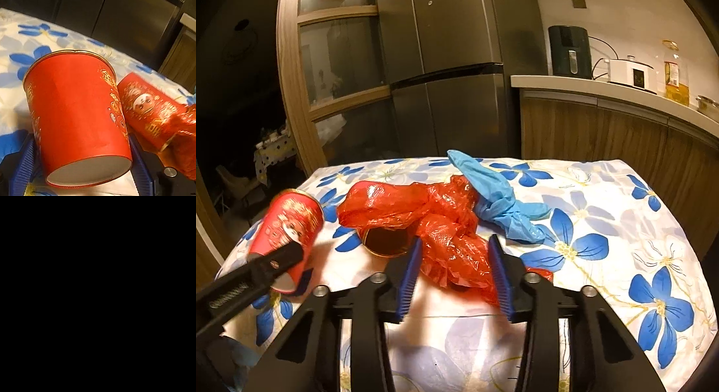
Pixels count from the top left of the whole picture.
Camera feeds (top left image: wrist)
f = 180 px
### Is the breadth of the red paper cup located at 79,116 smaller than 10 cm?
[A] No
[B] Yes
B

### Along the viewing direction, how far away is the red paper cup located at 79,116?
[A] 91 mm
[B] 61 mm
A

